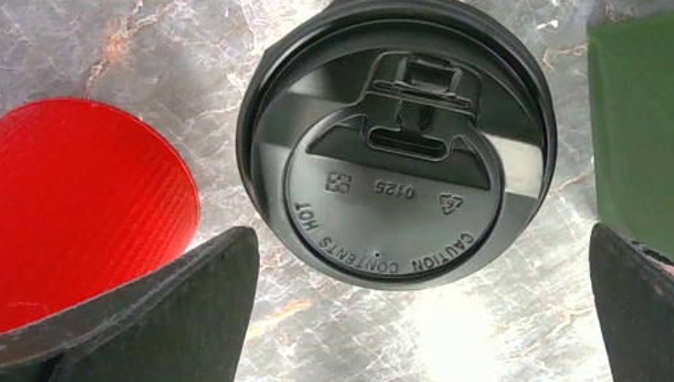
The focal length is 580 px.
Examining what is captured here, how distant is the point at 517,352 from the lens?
34.9cm

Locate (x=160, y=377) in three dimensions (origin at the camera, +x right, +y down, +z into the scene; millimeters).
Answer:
(-28, 31, 101)

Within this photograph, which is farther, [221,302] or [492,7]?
[492,7]

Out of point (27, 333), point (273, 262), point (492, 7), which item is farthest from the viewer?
point (273, 262)

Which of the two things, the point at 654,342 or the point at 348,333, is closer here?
the point at 654,342

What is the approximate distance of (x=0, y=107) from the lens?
0.968 ft

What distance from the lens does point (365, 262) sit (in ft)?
0.563

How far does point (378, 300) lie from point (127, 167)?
0.153m

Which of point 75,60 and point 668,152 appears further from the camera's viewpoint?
point 75,60

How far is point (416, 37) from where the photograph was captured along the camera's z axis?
13.3cm

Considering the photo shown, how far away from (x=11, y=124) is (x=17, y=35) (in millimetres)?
39

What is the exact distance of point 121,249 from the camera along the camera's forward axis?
9.53 inches

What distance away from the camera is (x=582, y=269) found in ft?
1.017

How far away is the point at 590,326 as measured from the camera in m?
0.333

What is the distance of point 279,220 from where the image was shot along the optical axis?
16.6 centimetres

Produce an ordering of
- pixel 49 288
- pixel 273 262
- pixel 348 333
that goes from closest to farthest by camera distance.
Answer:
pixel 49 288 → pixel 273 262 → pixel 348 333

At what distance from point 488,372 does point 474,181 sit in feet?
0.814

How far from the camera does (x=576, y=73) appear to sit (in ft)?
0.822

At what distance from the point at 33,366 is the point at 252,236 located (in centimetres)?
8.1

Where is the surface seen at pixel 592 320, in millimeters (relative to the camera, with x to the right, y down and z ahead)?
(153, 78, 330)

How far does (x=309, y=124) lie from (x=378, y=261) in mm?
49

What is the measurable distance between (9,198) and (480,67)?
17.9cm

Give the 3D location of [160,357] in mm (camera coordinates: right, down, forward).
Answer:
(-28, 27, 101)
